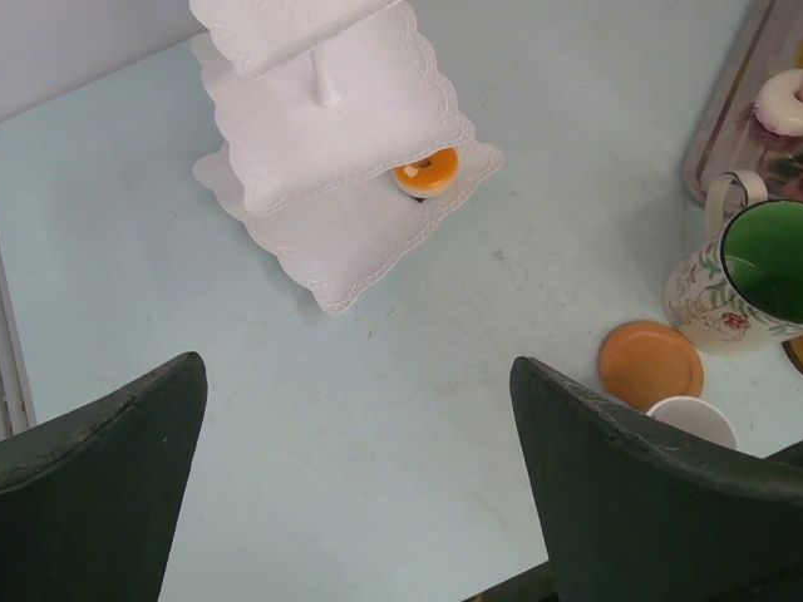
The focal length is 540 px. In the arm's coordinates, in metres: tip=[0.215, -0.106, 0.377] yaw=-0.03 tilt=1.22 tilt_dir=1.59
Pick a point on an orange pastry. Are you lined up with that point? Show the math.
Orange pastry: pixel (425, 176)
Going straight down, the gripper lands at: (408, 451)
Offset right in the image ≈ 0.026 m
Offset up in the image ≈ 0.263 m
Image right, in the arm's axes = (cos(yaw), sin(yaw)) = (cos(-0.03), sin(-0.03)) = (1.000, -0.030)
Image up, in the arm's axes = (-sin(yaw), cos(yaw)) = (0.030, 1.000)
Move = offset right * image right + offset up * image up = 0.026 * (1.000, -0.030) + 0.263 * (0.030, 1.000) = (0.034, 0.262) m
Goal = tip + move = (0.215, -0.106) + (0.034, 0.262) = (0.249, 0.156) m
Length of the move = sqrt(0.034^2 + 0.262^2) = 0.264 m
Lined up (within 0.02 m)? 0.264 >= 0.02, so no
